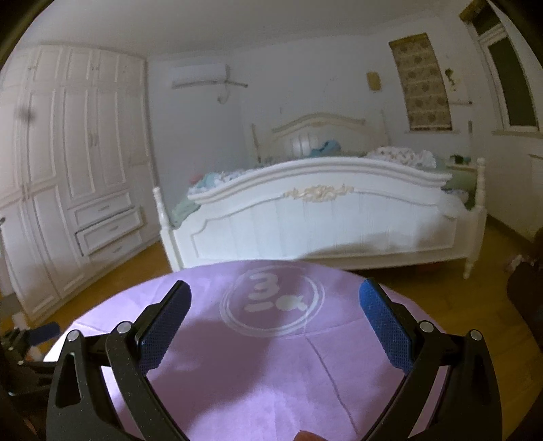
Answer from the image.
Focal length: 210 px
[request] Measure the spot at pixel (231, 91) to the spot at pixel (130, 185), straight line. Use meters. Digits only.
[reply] 2.08
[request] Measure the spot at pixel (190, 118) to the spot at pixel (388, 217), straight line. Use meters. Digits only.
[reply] 2.86
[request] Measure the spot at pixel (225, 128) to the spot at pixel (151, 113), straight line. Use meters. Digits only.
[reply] 1.15
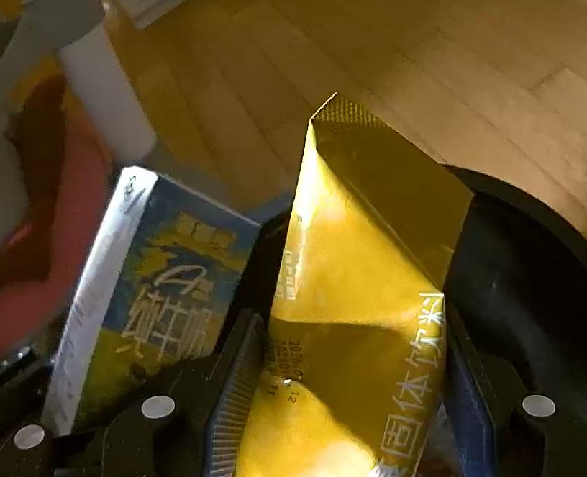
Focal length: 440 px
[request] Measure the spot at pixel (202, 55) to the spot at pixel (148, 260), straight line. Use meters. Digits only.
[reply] 1.31
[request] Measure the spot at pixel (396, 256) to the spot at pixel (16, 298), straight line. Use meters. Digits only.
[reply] 0.51
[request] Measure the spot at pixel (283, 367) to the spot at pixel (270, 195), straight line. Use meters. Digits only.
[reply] 0.81
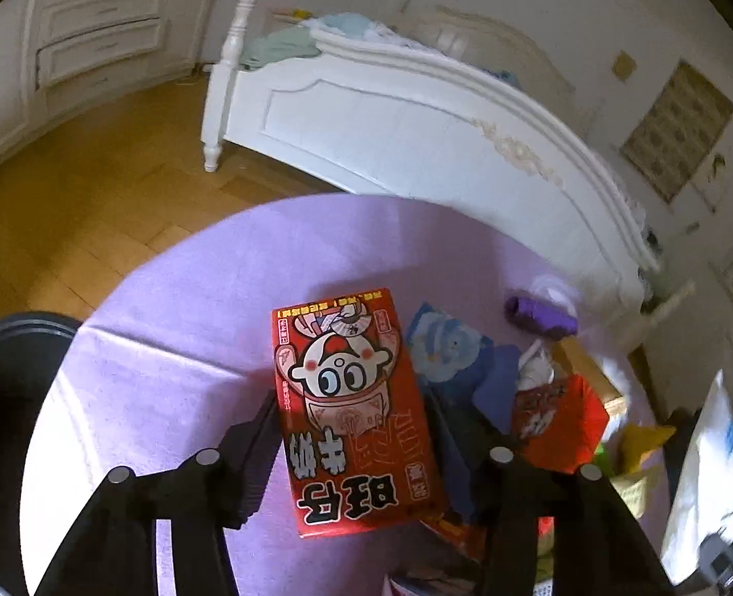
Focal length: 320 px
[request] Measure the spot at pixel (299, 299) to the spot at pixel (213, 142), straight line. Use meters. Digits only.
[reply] 1.10
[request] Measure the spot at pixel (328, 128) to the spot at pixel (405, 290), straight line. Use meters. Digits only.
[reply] 0.87
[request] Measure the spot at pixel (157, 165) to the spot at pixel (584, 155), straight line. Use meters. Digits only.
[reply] 1.47
